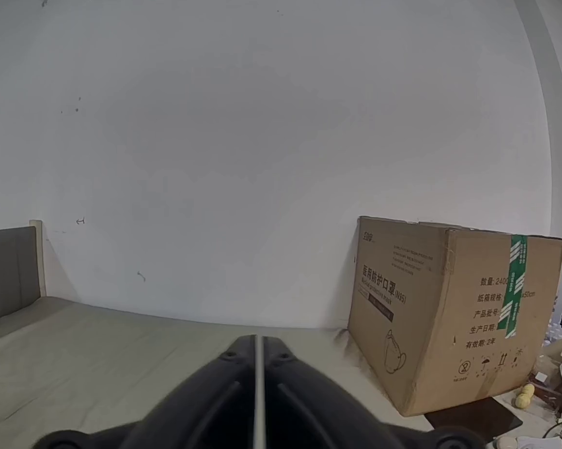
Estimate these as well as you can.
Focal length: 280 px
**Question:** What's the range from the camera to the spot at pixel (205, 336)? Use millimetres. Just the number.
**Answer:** 956

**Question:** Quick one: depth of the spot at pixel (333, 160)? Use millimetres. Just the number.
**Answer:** 1114

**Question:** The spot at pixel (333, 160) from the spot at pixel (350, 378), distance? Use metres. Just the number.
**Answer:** 0.822

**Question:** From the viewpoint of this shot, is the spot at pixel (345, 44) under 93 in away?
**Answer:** yep

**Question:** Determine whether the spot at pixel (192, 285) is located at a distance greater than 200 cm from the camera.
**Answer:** nope

